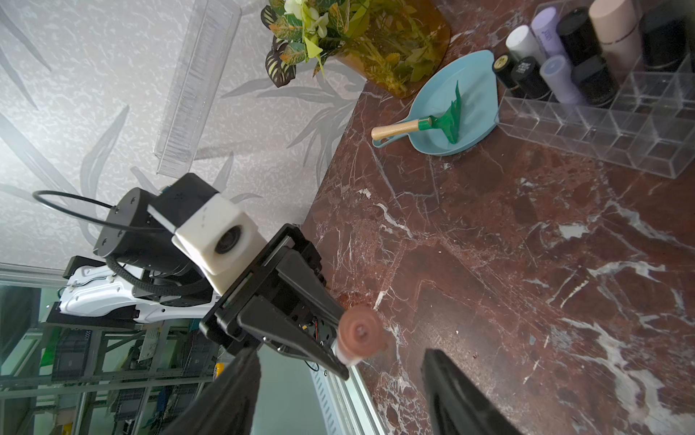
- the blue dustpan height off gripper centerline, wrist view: 11cm up
